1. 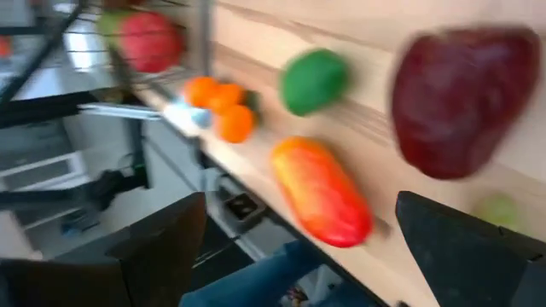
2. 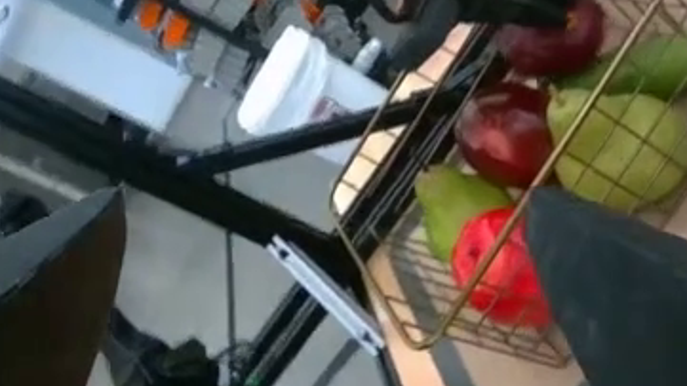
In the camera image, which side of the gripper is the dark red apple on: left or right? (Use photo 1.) Right.
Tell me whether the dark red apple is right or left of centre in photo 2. Right.
